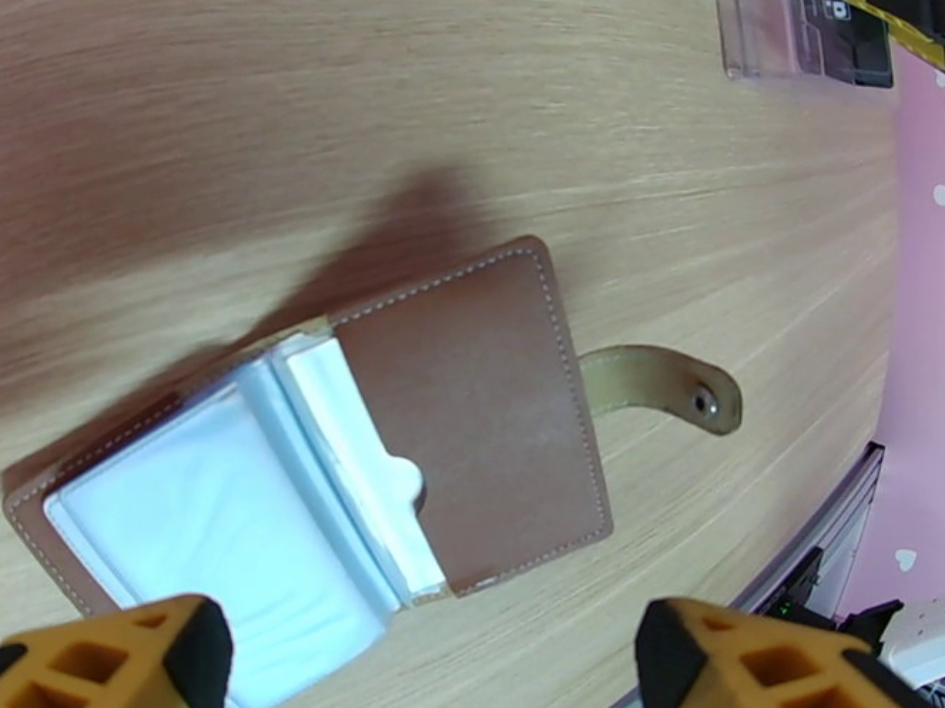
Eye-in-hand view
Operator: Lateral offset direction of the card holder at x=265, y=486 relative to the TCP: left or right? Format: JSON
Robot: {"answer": "left"}
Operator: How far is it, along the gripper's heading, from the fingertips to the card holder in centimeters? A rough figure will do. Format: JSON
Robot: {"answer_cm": 5}
